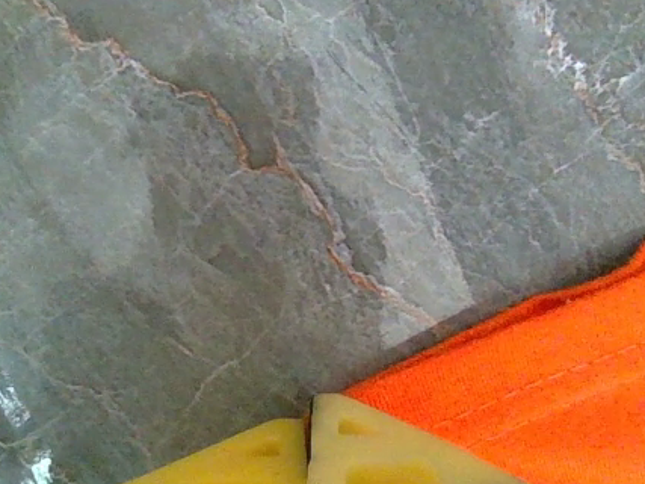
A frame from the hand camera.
| lens-to-point at (612, 282) distance (centimeters) | 10 |
| distance camera to the point at (404, 106) (centimeters) | 9 |
| camera depth of the point at (274, 263) (centimeters) | 9 |
| depth at the point at (455, 212) (centimeters) | 9 |
